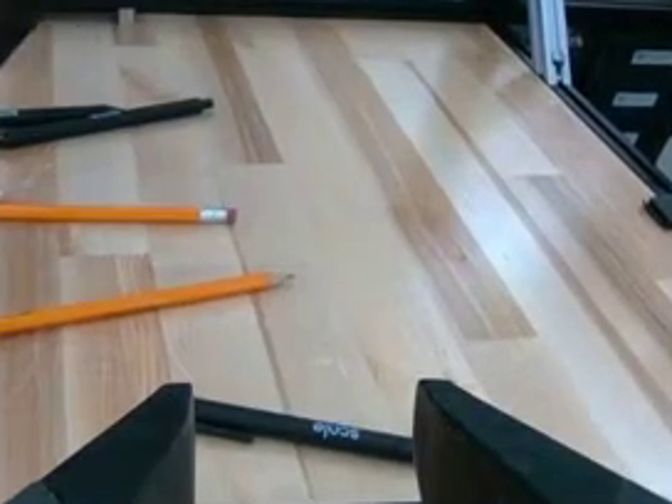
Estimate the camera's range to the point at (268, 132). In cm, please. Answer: About 51.2 cm.
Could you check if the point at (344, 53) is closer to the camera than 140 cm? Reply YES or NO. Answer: YES.
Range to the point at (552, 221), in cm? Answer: About 48.8 cm.
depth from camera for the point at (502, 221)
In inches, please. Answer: About 18.9 in.
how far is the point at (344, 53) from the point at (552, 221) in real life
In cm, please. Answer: About 22.7 cm.
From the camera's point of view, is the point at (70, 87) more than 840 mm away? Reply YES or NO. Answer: NO.
